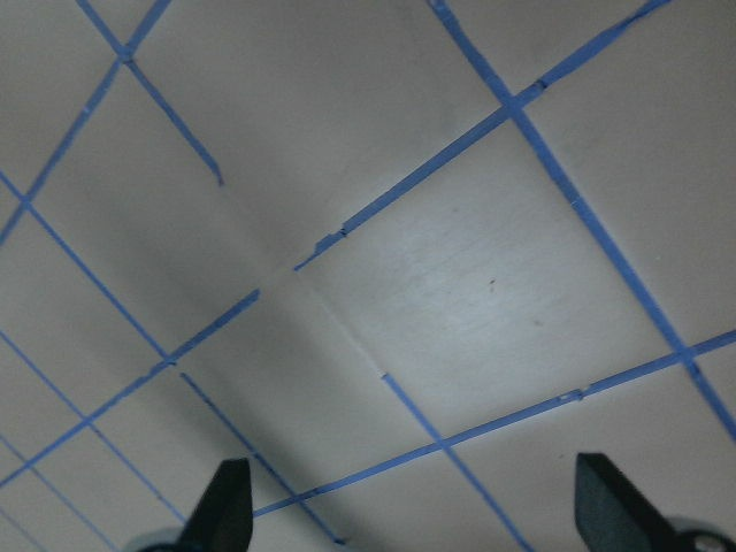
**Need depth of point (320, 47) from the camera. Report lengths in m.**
Approx. 0.411 meters.

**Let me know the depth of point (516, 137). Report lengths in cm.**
Approx. 39.3 centimeters.

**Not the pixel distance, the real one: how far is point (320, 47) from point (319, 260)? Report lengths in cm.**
Approx. 18.5 centimeters.

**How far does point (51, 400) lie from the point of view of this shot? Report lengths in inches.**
Approx. 30.7 inches.

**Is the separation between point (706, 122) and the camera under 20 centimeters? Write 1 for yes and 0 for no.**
0

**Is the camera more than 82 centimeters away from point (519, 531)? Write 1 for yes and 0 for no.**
0

